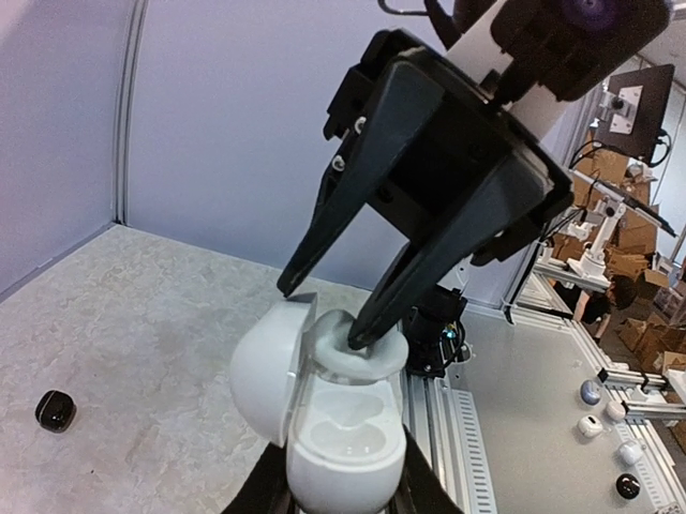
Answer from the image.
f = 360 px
The surface at (538, 109): less than 90 mm from camera? Yes or no?
Answer:
no
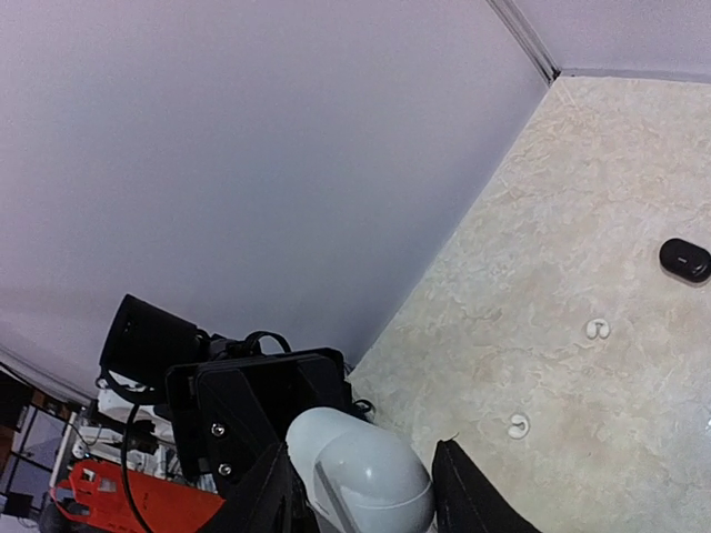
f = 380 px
The surface at (472, 308): less than 1000 mm from camera? Yes or no?
Answer:
yes
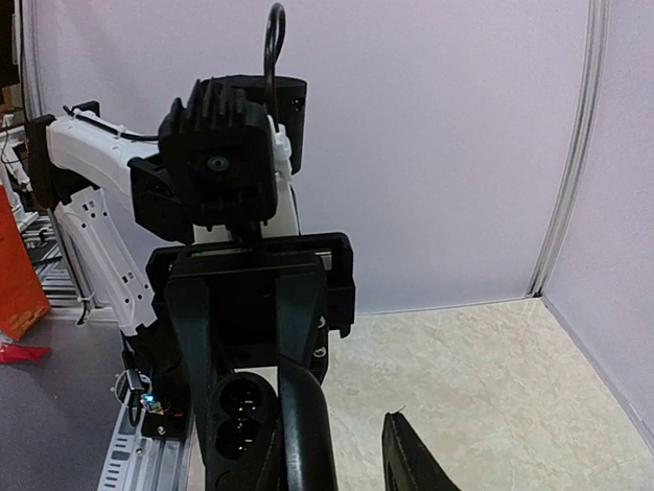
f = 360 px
The surface at (467, 176): less than 1000 mm from camera? Yes or no?
Answer:
yes
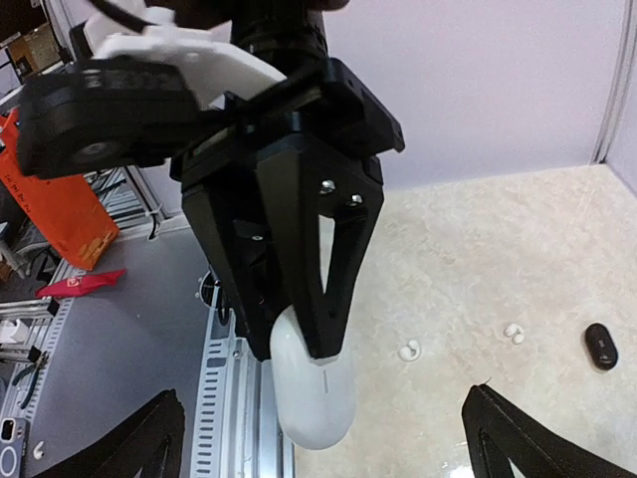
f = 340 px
The surface at (387, 348): less than 200 mm from camera? Yes or no?
Answer:
no
